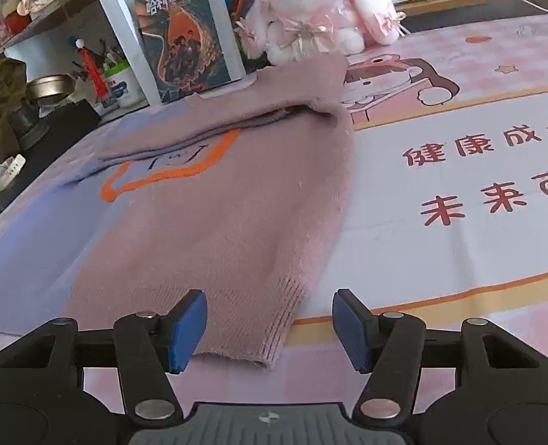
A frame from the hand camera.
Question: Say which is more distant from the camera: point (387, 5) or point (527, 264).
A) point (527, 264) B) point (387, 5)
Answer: B

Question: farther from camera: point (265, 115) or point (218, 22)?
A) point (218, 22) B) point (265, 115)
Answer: A

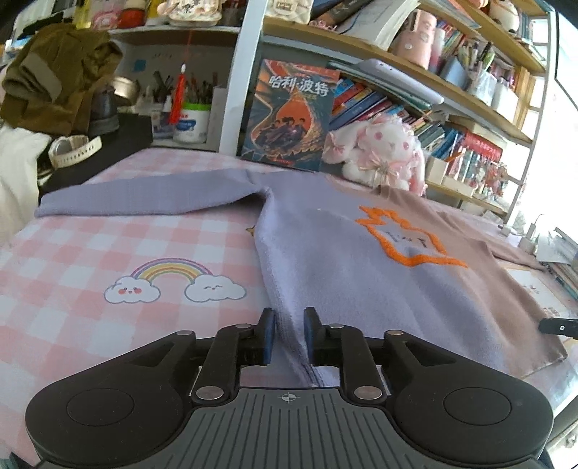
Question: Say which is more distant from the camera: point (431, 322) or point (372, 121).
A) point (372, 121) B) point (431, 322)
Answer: A

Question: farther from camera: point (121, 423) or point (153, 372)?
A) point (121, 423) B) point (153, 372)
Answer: B

